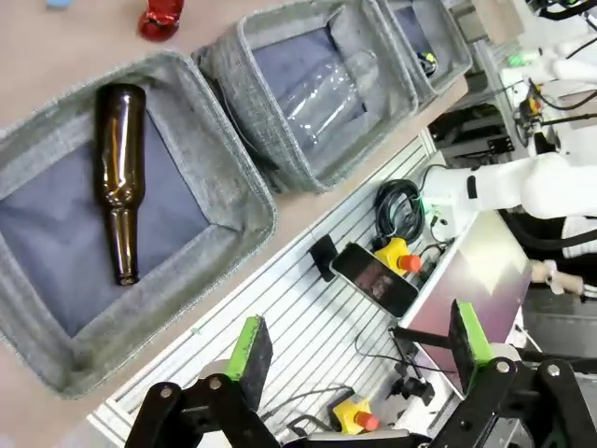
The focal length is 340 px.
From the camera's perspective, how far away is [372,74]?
51.5cm

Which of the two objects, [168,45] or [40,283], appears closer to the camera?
[40,283]

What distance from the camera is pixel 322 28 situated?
0.488 metres

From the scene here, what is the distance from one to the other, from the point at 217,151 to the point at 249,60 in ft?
0.350

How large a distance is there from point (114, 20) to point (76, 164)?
18.7 cm

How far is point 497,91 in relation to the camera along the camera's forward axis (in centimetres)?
143.8

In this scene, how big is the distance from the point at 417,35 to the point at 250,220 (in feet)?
2.011

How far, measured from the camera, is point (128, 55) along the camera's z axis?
12.76 inches

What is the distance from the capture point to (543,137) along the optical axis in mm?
1503

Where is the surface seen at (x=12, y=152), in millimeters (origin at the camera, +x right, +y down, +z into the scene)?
(-270, -72, 230)

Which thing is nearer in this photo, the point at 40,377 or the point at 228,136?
the point at 40,377

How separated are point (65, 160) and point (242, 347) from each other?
294 millimetres

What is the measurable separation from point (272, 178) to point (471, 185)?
0.557m

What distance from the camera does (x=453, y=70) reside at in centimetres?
66.3

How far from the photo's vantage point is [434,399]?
0.735 meters

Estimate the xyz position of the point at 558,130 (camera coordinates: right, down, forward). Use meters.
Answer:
(1.998, -0.763, 1.976)

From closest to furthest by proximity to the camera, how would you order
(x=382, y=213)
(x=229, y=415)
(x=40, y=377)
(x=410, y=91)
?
1. (x=229, y=415)
2. (x=40, y=377)
3. (x=410, y=91)
4. (x=382, y=213)

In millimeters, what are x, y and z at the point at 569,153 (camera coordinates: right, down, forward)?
(2205, -617, 2073)

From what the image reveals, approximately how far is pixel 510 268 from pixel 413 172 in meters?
0.508

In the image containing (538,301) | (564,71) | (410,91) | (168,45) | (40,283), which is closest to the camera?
(40,283)

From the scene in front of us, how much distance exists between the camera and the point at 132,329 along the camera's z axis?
1.017 ft

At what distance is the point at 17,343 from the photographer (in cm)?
19.8

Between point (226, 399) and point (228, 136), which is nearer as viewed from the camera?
point (226, 399)
